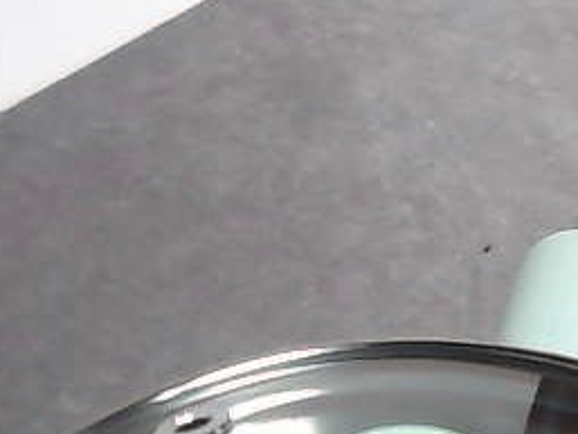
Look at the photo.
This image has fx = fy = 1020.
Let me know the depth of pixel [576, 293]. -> 24.2 cm
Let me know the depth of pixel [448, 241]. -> 46.7 cm
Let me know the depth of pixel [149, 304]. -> 44.3 cm
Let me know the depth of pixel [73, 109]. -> 58.7 cm
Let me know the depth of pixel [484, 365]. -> 20.3 cm
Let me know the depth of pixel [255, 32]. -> 65.7 cm
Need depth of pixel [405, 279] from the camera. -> 44.6 cm
